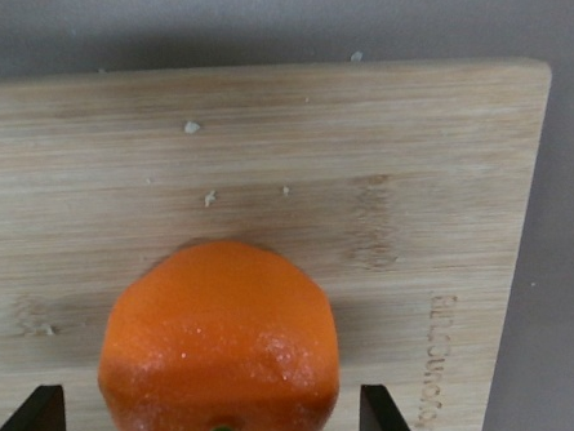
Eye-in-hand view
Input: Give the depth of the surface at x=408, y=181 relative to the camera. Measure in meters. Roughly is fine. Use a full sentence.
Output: The range from the camera to the surface at x=408, y=181 is 0.17 m.
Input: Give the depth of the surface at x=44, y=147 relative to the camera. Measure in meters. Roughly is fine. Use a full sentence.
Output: The range from the camera to the surface at x=44, y=147 is 0.15 m.
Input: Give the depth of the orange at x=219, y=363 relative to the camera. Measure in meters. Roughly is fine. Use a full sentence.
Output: The range from the camera to the orange at x=219, y=363 is 0.13 m.
